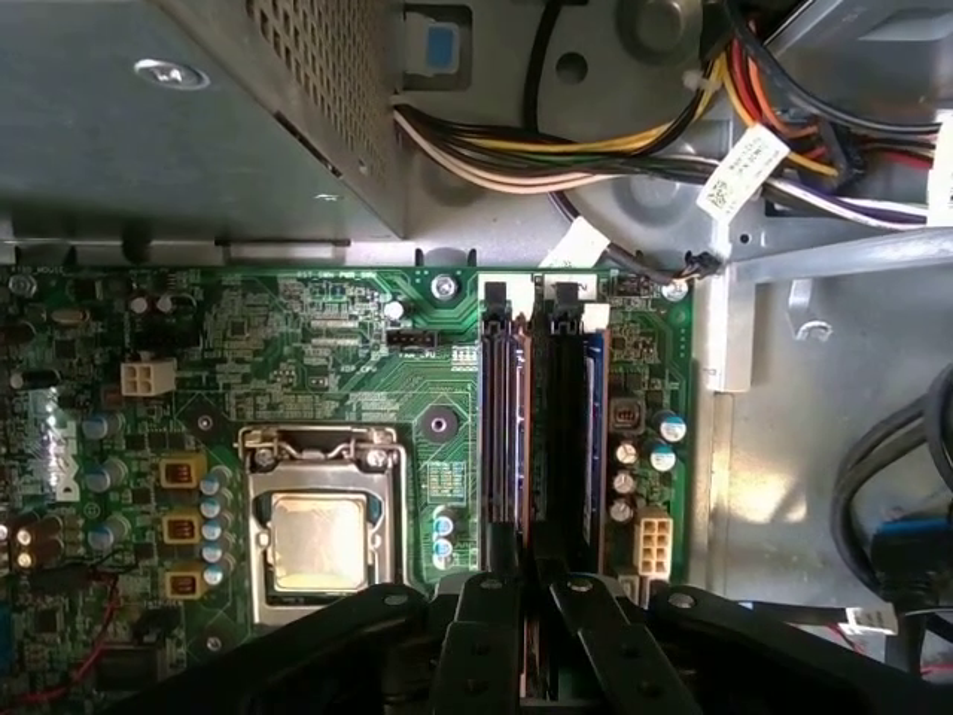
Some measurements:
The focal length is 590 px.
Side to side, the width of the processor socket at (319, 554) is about 3cm.
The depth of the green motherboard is 18cm.
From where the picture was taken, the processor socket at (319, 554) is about 19cm away.
